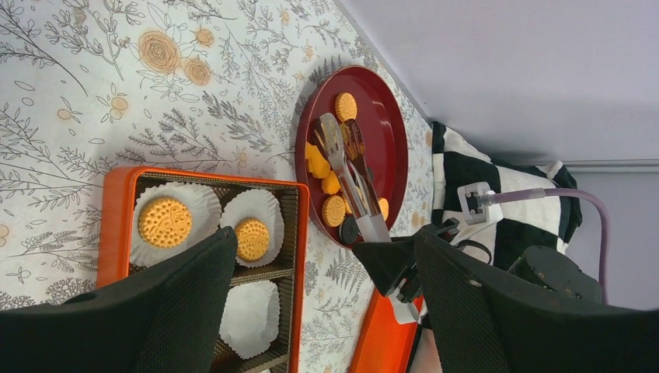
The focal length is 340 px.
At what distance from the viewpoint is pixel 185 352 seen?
0.094m

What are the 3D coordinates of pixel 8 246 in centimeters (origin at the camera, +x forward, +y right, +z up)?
(24.2, -23.6, -4.1)

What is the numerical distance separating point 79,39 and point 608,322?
362mm

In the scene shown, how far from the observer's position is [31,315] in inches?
1.83

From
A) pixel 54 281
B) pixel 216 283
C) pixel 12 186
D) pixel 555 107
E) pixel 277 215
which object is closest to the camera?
pixel 216 283

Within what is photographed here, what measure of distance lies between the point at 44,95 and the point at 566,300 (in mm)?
343

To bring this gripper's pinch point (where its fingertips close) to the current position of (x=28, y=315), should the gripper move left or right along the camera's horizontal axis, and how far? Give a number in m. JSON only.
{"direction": "left", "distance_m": 0.040}

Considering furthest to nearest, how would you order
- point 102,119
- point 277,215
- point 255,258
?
point 277,215, point 255,258, point 102,119

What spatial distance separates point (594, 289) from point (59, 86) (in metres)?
0.465

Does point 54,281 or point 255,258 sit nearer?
point 54,281

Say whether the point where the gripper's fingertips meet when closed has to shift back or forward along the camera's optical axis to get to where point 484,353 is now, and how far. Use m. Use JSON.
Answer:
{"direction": "back", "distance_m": 0.068}

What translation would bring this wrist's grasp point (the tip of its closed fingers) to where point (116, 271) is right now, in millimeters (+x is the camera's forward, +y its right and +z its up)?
(104, -162, -44)

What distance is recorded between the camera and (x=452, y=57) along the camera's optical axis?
0.611m

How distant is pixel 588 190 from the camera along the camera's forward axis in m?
0.860

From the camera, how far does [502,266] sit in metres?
0.727

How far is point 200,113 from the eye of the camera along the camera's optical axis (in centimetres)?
35.5

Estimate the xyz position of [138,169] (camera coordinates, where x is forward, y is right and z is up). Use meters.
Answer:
(0.260, -0.151, 0.016)

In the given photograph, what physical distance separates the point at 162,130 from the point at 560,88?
0.677m

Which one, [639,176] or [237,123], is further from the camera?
[639,176]

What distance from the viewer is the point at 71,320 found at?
0.174 feet

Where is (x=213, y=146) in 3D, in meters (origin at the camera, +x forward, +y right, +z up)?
(0.369, -0.130, 0.048)

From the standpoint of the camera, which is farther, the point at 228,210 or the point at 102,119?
the point at 228,210

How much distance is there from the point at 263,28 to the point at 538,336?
17.36 inches

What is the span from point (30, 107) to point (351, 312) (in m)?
0.510

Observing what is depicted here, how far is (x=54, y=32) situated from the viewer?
25.8 cm

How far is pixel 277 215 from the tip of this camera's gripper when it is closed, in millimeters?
278

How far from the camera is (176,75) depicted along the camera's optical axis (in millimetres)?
333
